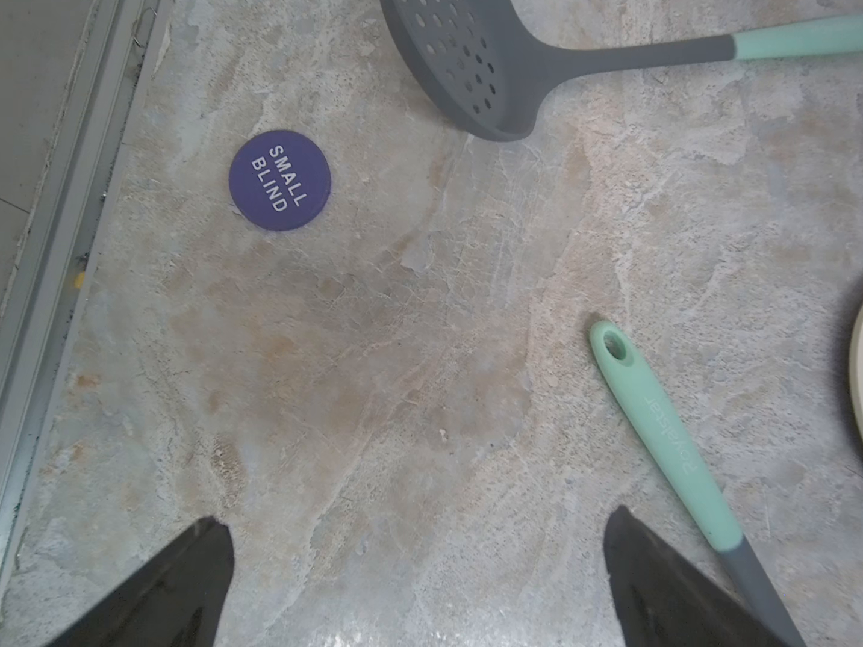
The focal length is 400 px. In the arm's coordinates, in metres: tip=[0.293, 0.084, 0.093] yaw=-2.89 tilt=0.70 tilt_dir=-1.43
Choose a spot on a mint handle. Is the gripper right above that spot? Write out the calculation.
Mint handle: pixel (848, 34)
Where the gripper would land: (403, 472)
Error right in the image ≈ 0.250 m
Error up in the image ≈ 0.216 m
Image right, in the arm's axes = (cos(yaw), sin(yaw)) = (cos(-2.89), sin(-2.89)) = (-0.969, -0.249)
Image up, in the arm's axes = (-sin(yaw), cos(yaw)) = (0.249, -0.969)
Move = error right × image right + error up × image up = 0.250 × (-0.969, -0.249) + 0.216 × (0.249, -0.969) = (-0.188, -0.272) m
New position = tip + move = (0.293, 0.084) + (-0.188, -0.272) = (0.105, -0.188) m
Length of the move = √((-0.188)² + (-0.272)²) = 0.331 m
Lined up (within 0.02 m)? 0.331 ≥ 0.02, so no
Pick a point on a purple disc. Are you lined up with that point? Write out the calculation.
Purple disc: pixel (277, 174)
Where the gripper would land: (403, 472)
Error right in the image ≈ -0.060 m
Error up in the image ≈ 0.128 m
Image right, in the arm's axes = (cos(yaw), sin(yaw)) = (cos(-2.89), sin(-2.89)) = (-0.969, -0.249)
Image up, in the arm's axes = (-sin(yaw), cos(yaw)) = (0.249, -0.969)
Move = error right × image right + error up × image up = -0.060 × (-0.969, -0.249) + 0.128 × (0.249, -0.969) = (0.090, -0.109) m
New position = tip + move = (0.293, 0.084) + (0.090, -0.109) = (0.383, -0.025) m
Length of the move = √(0.090² + (-0.109)²) = 0.141 m
Lined up (within 0.02 m)? 0.141 ≥ 0.02, so no
